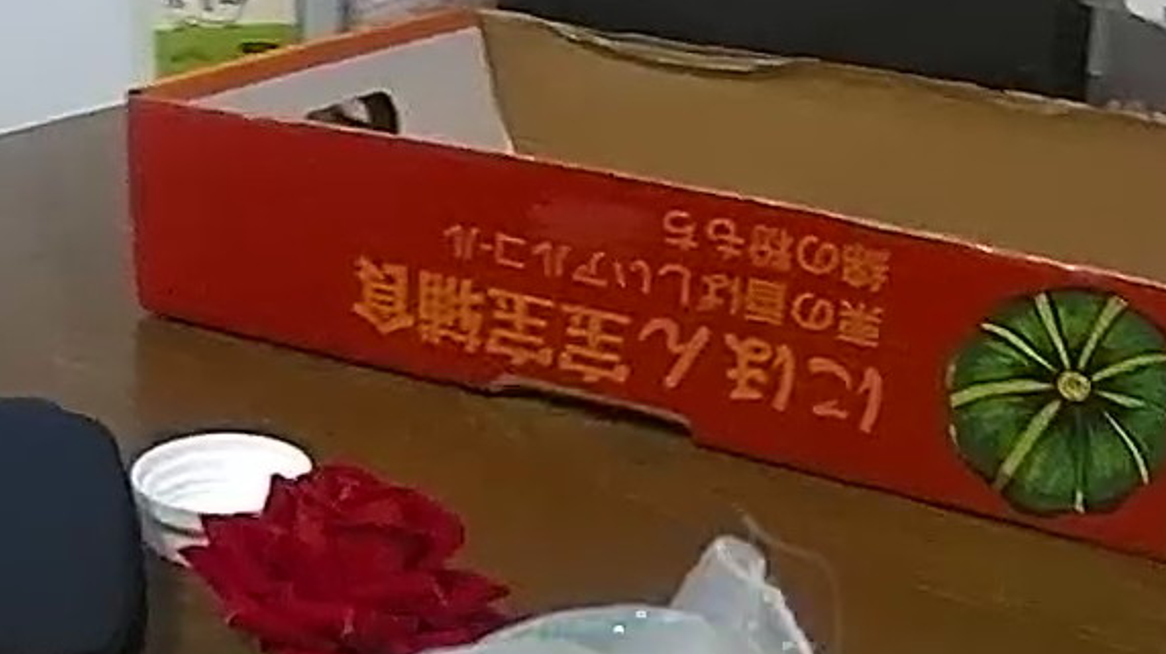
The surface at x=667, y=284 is 4 cm above the work surface.
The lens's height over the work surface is 17 cm.
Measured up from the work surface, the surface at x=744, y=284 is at 5 cm.
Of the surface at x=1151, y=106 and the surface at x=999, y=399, the surface at x=1151, y=106 is higher.
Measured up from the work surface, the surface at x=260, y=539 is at 3 cm.
